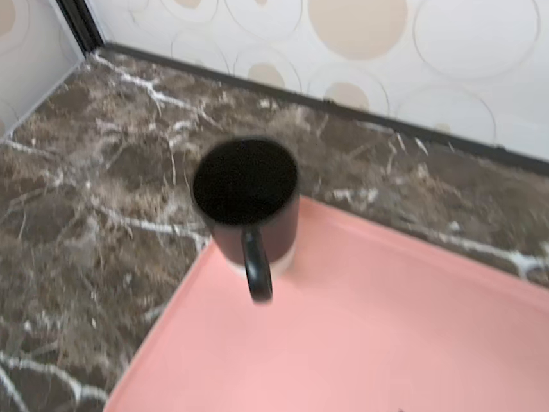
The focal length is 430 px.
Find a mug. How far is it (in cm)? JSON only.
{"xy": [245, 182], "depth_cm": 38.5}
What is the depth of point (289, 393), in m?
0.340
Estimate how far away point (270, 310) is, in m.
0.380
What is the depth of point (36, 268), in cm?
45.7
